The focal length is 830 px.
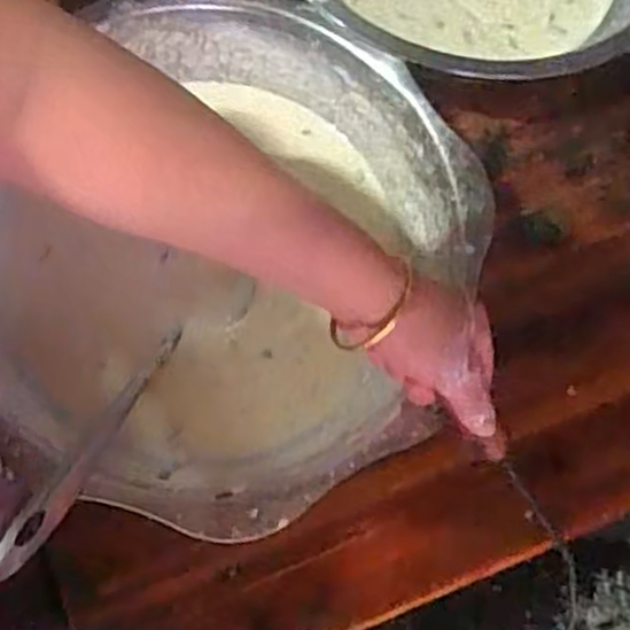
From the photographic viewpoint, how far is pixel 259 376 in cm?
56.5

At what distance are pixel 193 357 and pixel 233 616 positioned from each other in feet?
0.553

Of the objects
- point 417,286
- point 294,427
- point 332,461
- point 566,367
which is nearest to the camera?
point 417,286

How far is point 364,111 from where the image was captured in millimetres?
589

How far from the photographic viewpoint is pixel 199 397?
55.2 cm

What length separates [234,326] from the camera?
571mm

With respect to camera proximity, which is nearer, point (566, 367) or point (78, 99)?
point (78, 99)

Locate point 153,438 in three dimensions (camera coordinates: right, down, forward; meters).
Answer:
(-0.105, 0.079, 0.535)

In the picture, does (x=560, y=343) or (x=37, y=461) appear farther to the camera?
(x=560, y=343)

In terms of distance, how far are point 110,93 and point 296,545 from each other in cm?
35.4

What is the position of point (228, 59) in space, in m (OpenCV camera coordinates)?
(-0.064, -0.189, 0.598)

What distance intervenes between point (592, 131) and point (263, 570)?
1.382ft

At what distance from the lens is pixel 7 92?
304 millimetres

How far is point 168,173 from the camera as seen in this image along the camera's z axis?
1.141ft

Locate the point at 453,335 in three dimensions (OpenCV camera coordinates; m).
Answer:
(0.071, 0.010, 0.449)

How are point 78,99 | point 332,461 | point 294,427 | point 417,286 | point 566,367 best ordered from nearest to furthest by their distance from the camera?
point 78,99
point 417,286
point 332,461
point 294,427
point 566,367

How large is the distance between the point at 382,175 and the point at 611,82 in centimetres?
22.4

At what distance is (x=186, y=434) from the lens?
0.542 m

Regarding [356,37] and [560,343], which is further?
[560,343]

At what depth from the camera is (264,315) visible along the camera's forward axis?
0.578m

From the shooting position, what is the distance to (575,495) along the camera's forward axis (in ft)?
1.947

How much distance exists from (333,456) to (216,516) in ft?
0.252

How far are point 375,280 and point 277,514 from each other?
0.151m
